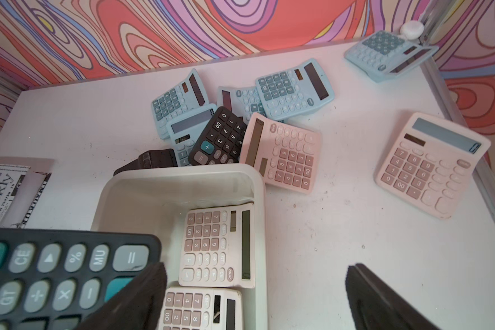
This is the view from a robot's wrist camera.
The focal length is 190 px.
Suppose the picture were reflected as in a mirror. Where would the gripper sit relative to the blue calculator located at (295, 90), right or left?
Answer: right
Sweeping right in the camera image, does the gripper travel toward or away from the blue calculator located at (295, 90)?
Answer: toward
